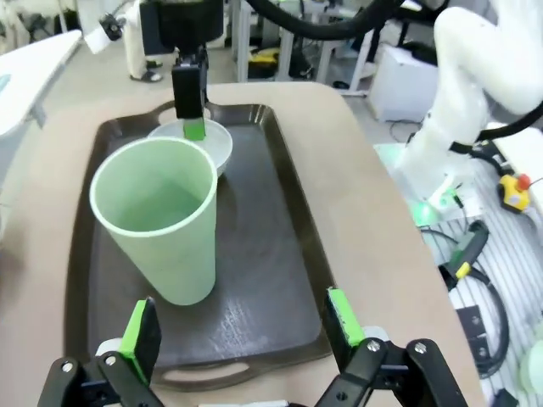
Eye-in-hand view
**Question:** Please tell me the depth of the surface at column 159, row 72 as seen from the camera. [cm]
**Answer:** Roughly 223.9cm

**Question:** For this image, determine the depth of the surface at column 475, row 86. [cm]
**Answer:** Roughly 42.6cm

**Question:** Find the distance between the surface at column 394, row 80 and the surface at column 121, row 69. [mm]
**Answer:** Roughly 2185mm

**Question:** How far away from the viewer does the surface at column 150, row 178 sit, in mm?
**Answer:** Roughly 247mm

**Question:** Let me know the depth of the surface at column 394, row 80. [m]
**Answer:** Roughly 1.784m

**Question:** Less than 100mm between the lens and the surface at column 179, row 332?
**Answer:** No

